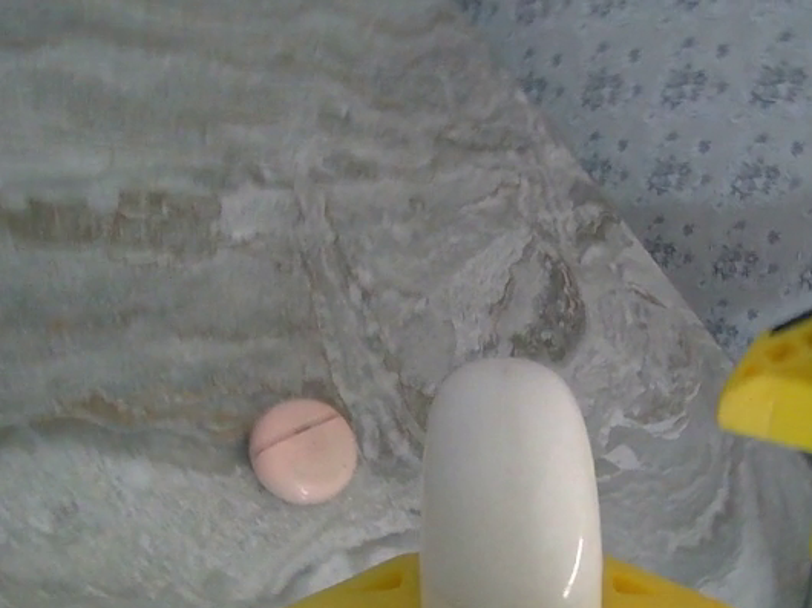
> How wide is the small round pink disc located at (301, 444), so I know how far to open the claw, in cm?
4.8 cm
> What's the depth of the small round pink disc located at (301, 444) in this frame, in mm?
272 mm
